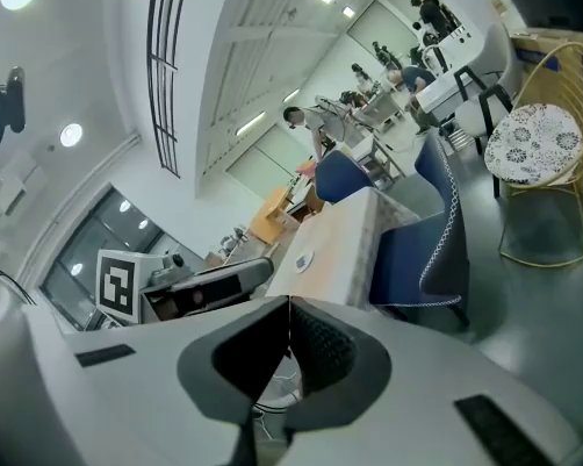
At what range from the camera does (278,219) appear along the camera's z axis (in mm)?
5090

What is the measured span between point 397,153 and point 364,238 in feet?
8.37

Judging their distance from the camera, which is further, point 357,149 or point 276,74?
point 276,74

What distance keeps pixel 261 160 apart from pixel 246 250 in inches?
124.95

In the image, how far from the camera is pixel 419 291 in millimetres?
532

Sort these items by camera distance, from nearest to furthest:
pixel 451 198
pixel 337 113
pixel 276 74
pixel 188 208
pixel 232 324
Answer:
pixel 232 324 → pixel 451 198 → pixel 337 113 → pixel 276 74 → pixel 188 208

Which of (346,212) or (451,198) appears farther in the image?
(346,212)

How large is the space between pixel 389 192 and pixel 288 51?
3760 millimetres

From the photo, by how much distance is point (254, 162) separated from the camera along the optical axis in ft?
17.99

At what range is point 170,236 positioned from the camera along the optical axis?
13.135 ft

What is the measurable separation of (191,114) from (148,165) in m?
3.05

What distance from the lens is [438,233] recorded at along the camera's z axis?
570 millimetres

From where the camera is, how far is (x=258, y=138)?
5515 millimetres

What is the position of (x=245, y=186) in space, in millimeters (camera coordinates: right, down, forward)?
(-1432, -1426, 5206)

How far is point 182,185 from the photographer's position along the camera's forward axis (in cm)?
422.3

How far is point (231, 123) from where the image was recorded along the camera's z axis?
11.562ft

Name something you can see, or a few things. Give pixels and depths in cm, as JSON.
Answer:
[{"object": "table", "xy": [337, 249], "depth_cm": 72.5}, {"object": "blue chair", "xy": [431, 249], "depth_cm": 56.8}]

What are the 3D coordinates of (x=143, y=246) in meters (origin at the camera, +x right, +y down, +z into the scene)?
(-3.710, 0.444, 3.662)
